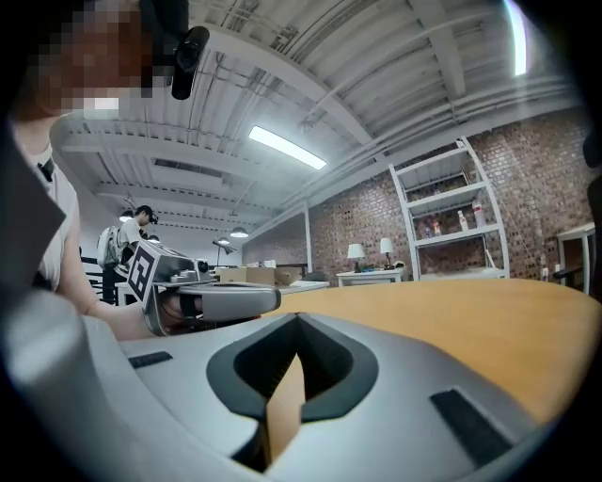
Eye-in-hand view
Which is farther from the spot the photo was taken from, the spot at (x=385, y=200) or the spot at (x=402, y=129)?
Answer:
the spot at (x=385, y=200)
Which is farther from the spot the photo was taken from, the spot at (x=301, y=224) or the spot at (x=327, y=171)?
Answer:
the spot at (x=301, y=224)
Which is farther from the spot the photo was taken from, the spot at (x=324, y=256) or the spot at (x=289, y=254)?
Answer:
the spot at (x=289, y=254)
How far does the camera sit from the spot at (x=193, y=216)?
Answer:
approx. 4.21 metres
What's the 3D distance the spot at (x=301, y=224) to the spot at (x=193, y=216)?
Answer:
approx. 3.80 metres
Could you tell me how far apart the spot at (x=402, y=129) and the spot at (x=289, y=254) really are?
Answer:
approx. 3.63 metres
